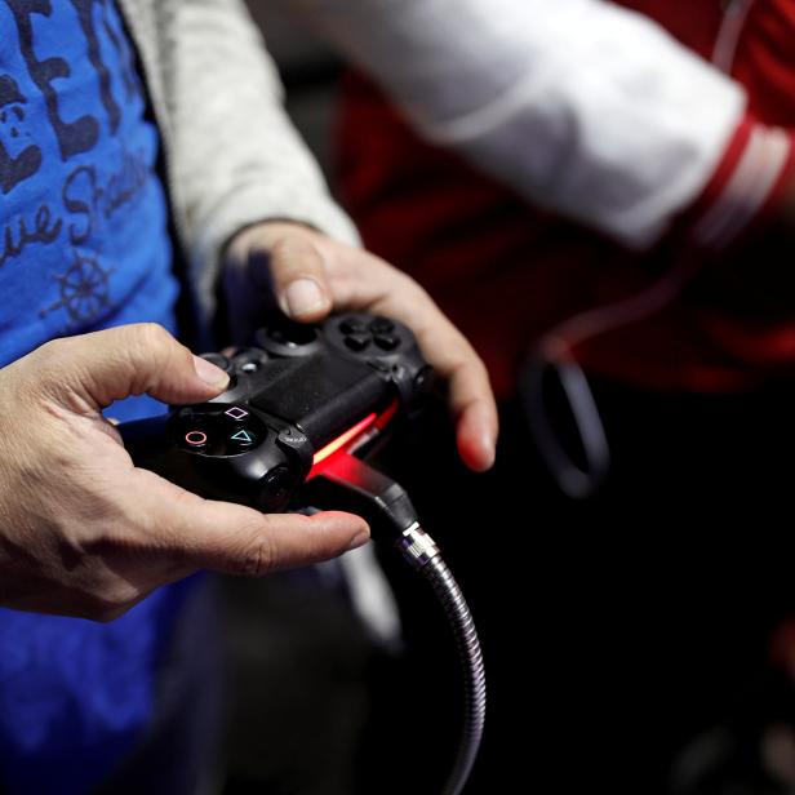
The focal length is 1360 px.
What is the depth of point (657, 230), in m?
0.77
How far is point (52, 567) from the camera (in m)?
0.49
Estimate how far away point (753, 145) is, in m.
0.75
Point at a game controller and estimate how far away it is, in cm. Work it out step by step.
Position in the image: (284, 408)
Opposite edges: (152, 470), (416, 343)
Span in pixels = sqrt((416 - 152)**2 + (470 - 343)**2) = 293 px
Real span ~ 11.3 cm
Depth = focal length * real span / span in pixels = 1360 * 11.3 / 293 = 52.5 cm
